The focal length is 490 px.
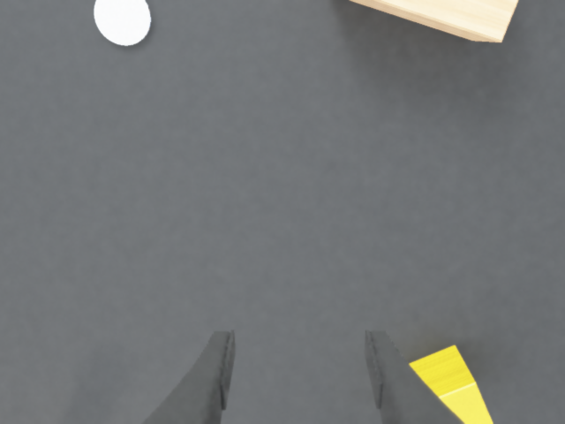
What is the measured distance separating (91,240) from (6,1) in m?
0.103

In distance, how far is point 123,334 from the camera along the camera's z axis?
0.250m

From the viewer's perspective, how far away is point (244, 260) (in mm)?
236

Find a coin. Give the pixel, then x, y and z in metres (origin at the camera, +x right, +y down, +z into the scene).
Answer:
(123, 20), at (-0.063, -0.075, 0.197)

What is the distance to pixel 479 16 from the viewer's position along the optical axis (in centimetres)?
17.1

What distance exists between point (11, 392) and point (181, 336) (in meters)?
0.095

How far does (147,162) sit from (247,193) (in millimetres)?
45

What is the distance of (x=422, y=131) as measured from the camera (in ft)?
0.705

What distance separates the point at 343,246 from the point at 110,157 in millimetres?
112

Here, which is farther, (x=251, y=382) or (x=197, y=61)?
(x=251, y=382)

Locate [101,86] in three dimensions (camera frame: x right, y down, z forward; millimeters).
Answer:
(-75, -52, 208)

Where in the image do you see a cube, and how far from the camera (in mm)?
(453, 384), 231 mm

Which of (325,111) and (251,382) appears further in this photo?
(251,382)

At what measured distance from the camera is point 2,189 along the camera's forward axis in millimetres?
223

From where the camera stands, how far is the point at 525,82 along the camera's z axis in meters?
0.208

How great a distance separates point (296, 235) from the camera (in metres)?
0.232

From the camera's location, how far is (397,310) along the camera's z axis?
24.7 centimetres

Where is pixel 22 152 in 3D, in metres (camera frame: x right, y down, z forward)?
(-0.112, -0.026, 0.218)
